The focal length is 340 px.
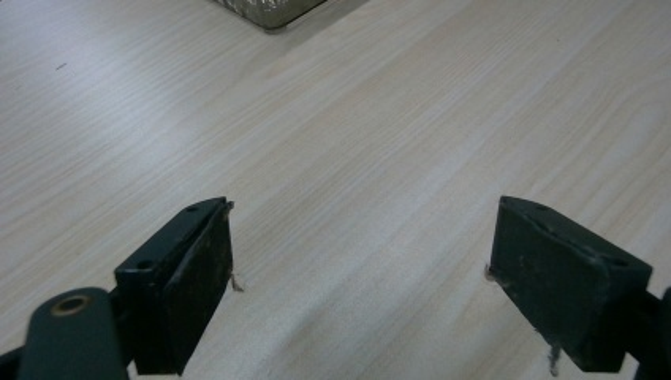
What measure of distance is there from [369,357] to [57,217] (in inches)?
6.78

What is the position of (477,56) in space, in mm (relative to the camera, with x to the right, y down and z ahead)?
(86, -81, 208)

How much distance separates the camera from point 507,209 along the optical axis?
9.1 cm

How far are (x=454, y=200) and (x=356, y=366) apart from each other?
0.080m

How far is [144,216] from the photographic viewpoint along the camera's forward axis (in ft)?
0.559

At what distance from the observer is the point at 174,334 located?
6.7 centimetres

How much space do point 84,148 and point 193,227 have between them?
0.178 metres

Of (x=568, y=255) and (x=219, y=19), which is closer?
(x=568, y=255)

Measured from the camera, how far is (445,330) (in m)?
0.123

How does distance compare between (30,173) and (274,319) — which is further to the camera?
(30,173)

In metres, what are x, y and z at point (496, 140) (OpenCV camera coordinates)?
(0.079, -0.025, 0.169)

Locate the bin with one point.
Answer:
(271, 11)

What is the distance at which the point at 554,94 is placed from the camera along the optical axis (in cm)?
18.2

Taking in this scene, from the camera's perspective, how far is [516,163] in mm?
160

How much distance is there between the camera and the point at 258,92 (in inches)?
8.47

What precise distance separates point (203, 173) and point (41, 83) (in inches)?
7.17

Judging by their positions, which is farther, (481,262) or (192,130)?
(192,130)

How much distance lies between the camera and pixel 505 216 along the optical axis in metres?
0.091
